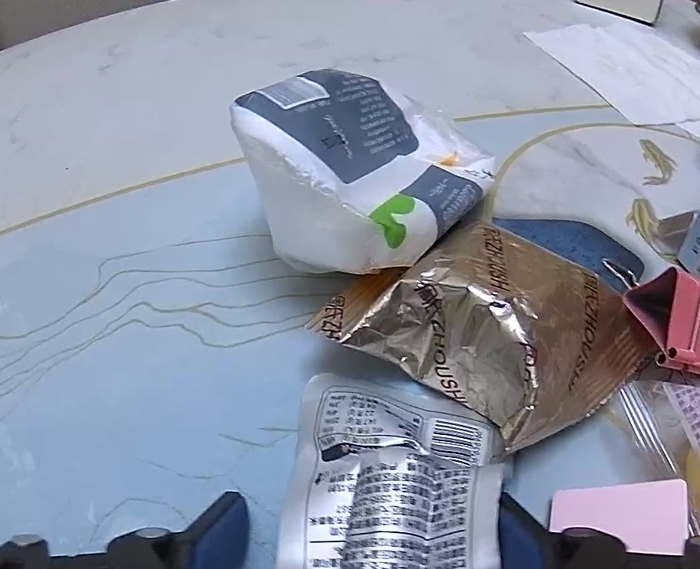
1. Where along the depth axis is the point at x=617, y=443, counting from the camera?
Around 175 mm.
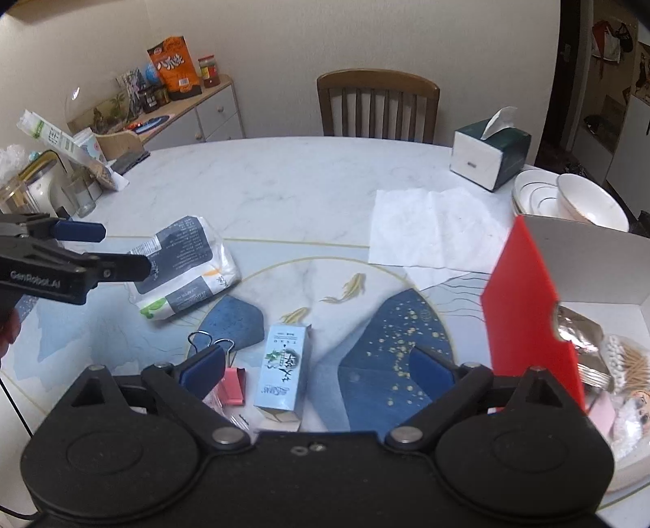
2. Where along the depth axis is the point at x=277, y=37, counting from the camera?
Around 861 mm.
